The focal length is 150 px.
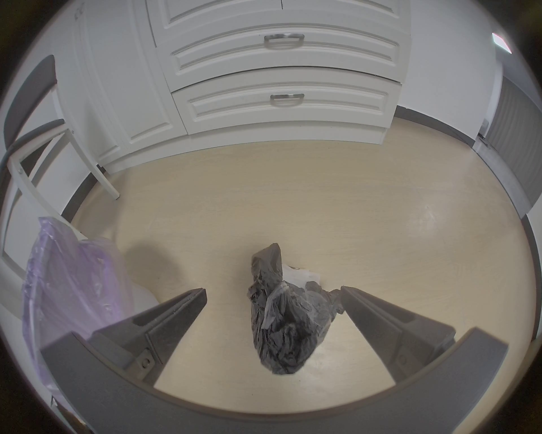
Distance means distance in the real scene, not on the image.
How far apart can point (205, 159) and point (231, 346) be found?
579mm

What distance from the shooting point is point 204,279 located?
257 mm

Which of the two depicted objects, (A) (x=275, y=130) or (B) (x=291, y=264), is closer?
(B) (x=291, y=264)

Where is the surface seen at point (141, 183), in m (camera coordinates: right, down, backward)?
(-0.565, -0.147, -0.498)

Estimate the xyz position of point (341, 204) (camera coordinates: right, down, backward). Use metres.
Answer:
(0.169, -0.031, -0.329)

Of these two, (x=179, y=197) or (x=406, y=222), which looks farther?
(x=179, y=197)

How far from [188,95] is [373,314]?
658 millimetres

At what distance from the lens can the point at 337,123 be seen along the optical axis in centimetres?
44.9

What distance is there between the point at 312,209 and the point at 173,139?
0.64 metres

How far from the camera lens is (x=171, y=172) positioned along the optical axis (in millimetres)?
502

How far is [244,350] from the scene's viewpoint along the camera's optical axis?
0.18 meters

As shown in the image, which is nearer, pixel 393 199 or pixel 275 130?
pixel 393 199

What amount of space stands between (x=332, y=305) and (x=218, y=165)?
0.50m

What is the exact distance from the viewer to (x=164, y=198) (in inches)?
16.28

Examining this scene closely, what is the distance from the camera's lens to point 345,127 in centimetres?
45.4

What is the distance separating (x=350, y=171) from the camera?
1.300 feet

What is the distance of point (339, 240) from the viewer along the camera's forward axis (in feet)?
0.90

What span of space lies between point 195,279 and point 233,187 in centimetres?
25.3

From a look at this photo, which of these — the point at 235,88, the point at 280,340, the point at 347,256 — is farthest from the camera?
the point at 235,88

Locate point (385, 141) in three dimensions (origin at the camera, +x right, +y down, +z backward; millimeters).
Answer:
(514, -337, -505)

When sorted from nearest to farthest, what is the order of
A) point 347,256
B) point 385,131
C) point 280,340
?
point 280,340
point 347,256
point 385,131

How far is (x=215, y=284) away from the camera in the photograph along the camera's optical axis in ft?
0.82

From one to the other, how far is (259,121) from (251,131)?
0.183ft
